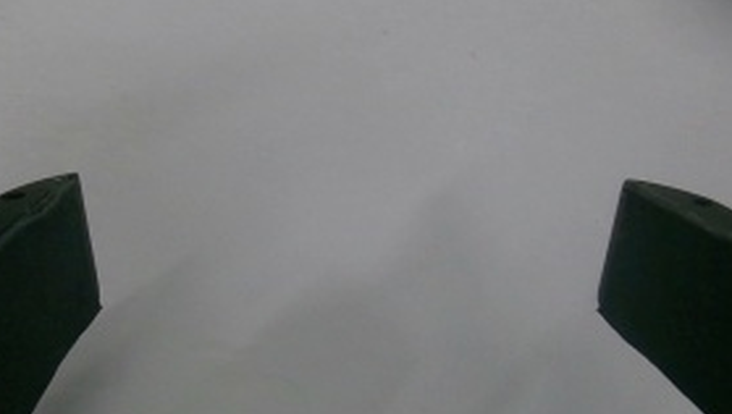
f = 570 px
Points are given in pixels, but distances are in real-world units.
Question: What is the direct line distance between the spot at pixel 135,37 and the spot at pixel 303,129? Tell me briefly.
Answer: Just about 0.052m.

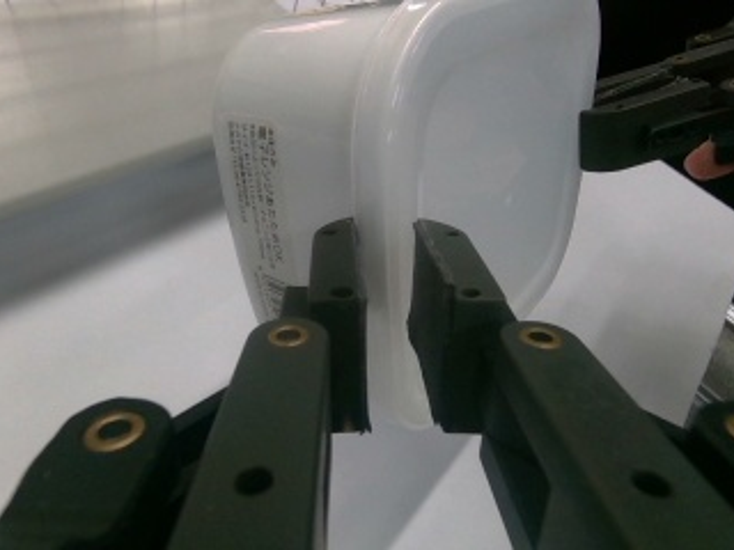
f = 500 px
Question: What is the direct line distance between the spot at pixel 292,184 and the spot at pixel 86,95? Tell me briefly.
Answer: Just about 0.203m.

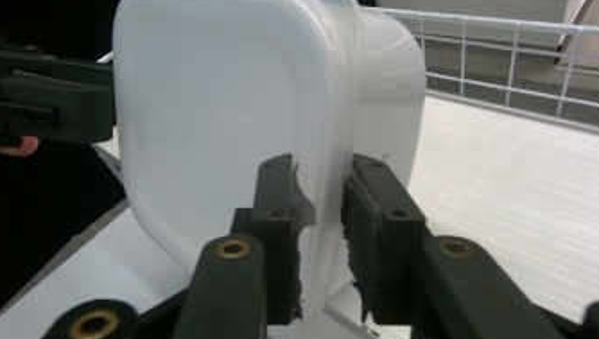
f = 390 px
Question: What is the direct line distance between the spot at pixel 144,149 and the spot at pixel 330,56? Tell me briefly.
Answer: Just about 0.125m.

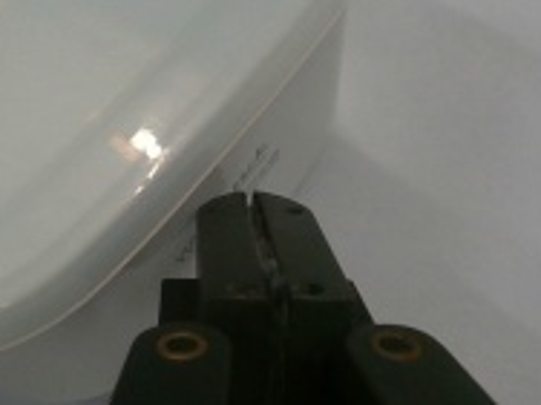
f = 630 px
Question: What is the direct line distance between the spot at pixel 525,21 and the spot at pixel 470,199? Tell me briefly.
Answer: Just about 0.057m.

